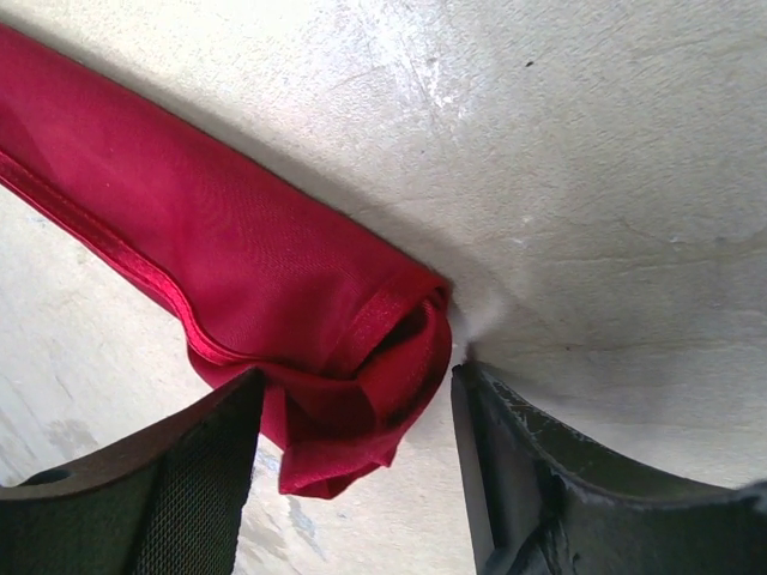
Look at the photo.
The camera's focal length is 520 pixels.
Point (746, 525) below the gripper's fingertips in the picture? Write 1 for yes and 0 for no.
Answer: 1
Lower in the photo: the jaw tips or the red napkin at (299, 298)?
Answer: the jaw tips
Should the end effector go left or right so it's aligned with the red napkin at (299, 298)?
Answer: left
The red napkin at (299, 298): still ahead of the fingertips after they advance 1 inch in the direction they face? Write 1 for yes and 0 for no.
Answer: 0
